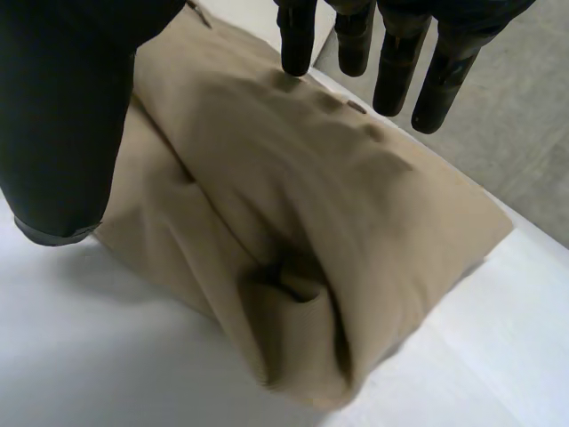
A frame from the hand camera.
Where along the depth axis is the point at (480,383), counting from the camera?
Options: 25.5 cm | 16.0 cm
16.0 cm
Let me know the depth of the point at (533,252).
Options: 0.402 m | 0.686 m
0.402 m
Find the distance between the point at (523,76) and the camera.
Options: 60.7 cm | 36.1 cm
60.7 cm
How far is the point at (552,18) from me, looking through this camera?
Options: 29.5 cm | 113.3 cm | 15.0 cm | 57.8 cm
57.8 cm
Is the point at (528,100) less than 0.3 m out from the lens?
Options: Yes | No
No
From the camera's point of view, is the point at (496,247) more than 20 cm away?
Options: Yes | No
Yes
